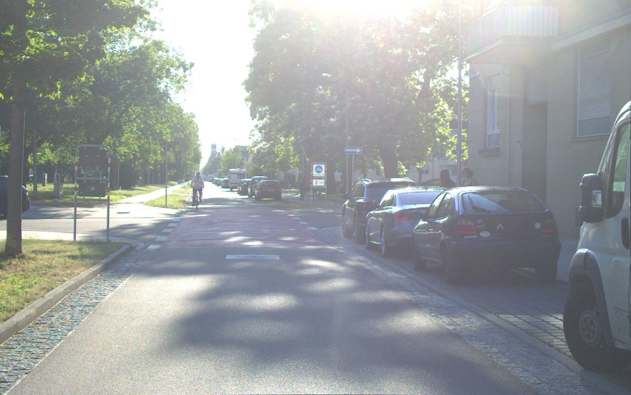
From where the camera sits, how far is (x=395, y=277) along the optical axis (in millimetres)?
17836

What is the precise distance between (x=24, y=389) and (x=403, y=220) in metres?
13.5

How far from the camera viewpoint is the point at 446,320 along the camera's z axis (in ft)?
41.0

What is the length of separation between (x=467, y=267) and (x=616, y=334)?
7526 millimetres

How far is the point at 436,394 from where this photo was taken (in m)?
8.06

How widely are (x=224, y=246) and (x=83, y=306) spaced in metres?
11.9

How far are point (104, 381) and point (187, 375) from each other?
64 cm

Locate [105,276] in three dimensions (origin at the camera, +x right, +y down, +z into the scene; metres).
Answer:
(-3.14, 1.25, 16.98)

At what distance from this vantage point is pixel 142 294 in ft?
46.8

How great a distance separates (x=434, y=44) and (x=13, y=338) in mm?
46320

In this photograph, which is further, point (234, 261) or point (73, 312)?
point (234, 261)

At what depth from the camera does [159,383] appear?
26.9 feet

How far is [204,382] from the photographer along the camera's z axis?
8.22 m

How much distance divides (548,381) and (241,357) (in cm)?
248

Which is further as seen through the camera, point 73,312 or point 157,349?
point 73,312

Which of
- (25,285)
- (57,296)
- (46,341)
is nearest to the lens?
(46,341)

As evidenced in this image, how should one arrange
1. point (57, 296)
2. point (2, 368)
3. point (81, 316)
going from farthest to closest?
point (57, 296)
point (81, 316)
point (2, 368)

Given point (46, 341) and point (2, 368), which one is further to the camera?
point (46, 341)

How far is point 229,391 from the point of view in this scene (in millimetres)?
7928

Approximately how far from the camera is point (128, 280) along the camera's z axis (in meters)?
16.4

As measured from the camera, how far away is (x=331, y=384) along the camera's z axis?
8193 mm

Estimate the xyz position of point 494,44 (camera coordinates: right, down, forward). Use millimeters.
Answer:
(4622, -3776, 28766)

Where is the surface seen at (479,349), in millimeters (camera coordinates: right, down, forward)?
(1523, 1420, 10339)
